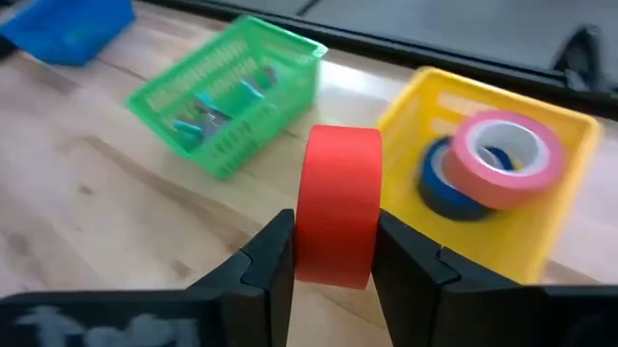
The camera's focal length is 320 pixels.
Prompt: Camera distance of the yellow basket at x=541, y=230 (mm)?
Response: 169 millimeters

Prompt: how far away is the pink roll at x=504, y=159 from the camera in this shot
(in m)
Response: 0.210 meters

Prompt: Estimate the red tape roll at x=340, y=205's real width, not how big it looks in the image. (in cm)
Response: 2.4 centimeters

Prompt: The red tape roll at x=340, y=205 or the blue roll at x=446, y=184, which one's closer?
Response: the red tape roll

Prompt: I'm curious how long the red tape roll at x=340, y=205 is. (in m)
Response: 0.054 meters

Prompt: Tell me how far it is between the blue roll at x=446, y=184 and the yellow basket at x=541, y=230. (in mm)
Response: 57 millimeters

